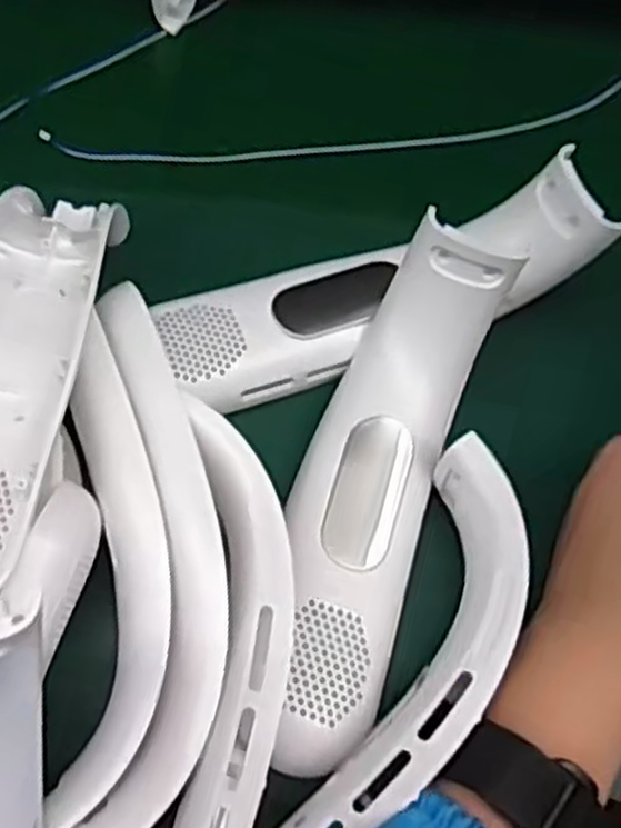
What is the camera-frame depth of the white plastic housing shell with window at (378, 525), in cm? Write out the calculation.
Opposite edges: (454, 230), (277, 771)
Physical size across the line of sight ≈ 20.2 cm
Size in pixels = √((454 − 277)² + (771 − 230)²) = 569 px
Focal length ≈ 870 px
Depth = focal length × physical size ÷ size in pixels = 870 × 20.2 ÷ 569 = 30.9 cm
